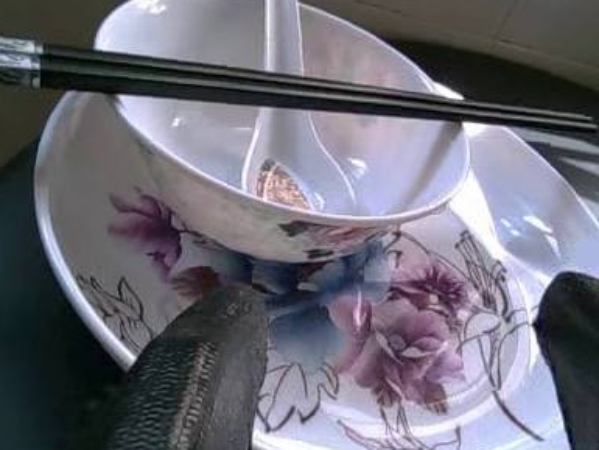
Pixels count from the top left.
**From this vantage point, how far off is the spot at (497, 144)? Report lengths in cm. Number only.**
27.8

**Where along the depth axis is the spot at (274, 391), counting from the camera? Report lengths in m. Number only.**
0.183

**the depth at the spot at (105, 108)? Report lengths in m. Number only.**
0.201

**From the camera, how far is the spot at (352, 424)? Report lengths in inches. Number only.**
7.2

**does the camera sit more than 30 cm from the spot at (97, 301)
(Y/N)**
N.

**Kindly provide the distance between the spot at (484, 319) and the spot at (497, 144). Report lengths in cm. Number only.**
8.7

